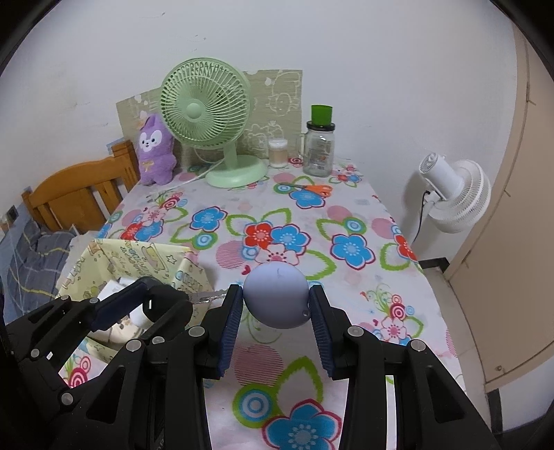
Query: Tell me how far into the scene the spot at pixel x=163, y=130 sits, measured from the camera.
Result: 49.1 centimeters
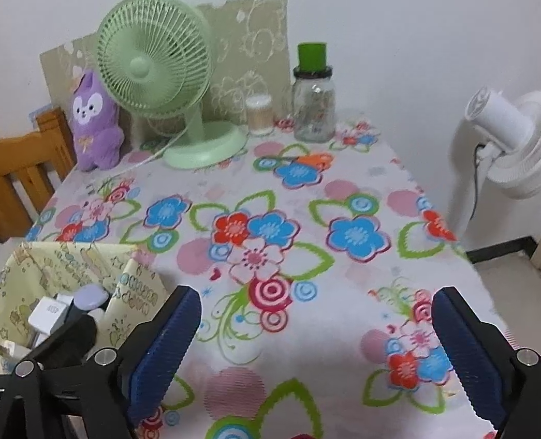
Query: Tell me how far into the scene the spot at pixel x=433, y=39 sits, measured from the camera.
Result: 58.0 centimeters
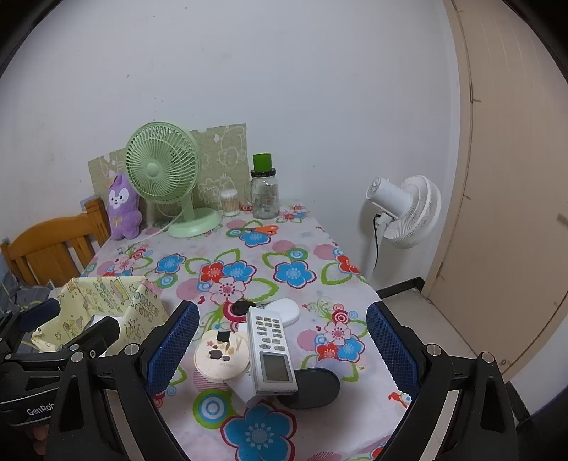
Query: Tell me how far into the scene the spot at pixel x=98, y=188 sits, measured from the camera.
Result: 56.8 centimeters
